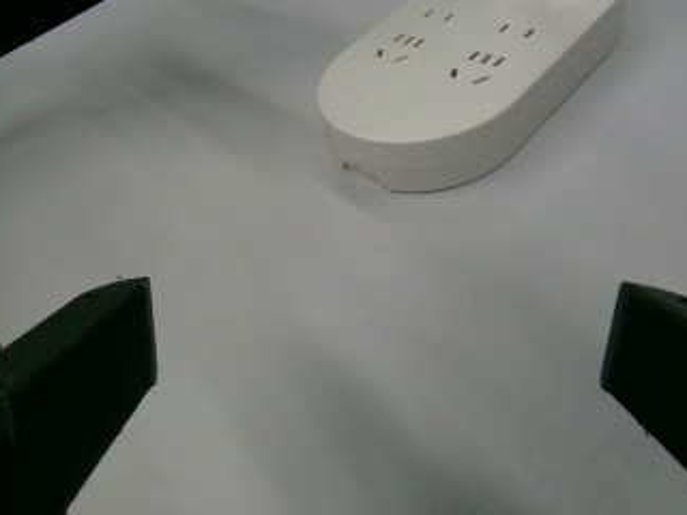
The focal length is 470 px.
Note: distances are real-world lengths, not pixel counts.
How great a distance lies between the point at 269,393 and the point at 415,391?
5.4 centimetres

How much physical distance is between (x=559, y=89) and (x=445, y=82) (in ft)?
0.170

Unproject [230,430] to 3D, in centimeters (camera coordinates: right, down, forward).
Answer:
(-4.1, 6.3, 16.8)

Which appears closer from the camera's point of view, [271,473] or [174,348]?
[271,473]

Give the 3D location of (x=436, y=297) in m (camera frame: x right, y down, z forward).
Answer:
(0.035, 0.015, 0.179)

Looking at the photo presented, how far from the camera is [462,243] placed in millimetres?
190

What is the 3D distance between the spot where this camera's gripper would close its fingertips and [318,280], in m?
0.086

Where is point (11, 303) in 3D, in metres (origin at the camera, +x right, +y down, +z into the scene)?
(-0.175, 0.024, 0.239)

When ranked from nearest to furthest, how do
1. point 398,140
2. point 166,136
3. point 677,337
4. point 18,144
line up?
point 677,337 → point 398,140 → point 166,136 → point 18,144

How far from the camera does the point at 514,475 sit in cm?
13.8

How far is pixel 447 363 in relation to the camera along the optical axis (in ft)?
0.534

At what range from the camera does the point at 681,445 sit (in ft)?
0.235

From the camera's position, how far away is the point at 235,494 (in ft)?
0.506

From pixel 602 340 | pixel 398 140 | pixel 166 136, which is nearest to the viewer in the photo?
pixel 602 340

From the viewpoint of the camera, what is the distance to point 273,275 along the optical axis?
205 millimetres

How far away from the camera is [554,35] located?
0.675 ft

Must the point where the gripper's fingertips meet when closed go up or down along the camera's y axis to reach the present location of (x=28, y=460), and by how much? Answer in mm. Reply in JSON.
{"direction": "down", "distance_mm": 19}

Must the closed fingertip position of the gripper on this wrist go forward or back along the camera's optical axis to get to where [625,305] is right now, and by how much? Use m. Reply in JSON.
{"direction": "back", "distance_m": 0.034}

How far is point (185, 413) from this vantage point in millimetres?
177

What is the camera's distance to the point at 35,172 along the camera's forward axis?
0.312 metres

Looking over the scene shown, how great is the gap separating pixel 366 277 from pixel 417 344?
0.037m

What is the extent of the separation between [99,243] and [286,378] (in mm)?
144

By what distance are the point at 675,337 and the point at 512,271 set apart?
0.108m

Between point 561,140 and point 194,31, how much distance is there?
1.019 ft

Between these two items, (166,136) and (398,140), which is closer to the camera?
(398,140)

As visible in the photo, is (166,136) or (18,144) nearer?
(166,136)

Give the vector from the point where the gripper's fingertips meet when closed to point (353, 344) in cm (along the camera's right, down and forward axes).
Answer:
(-0.2, 2.6, 6.3)
